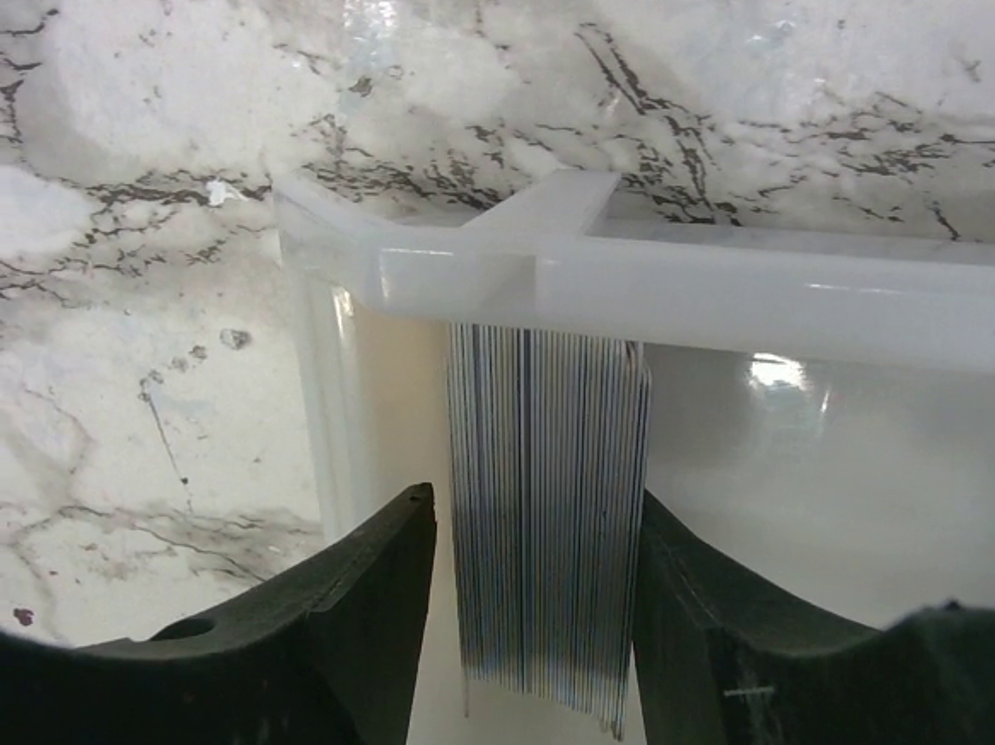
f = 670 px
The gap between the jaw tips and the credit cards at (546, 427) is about 0.04m.
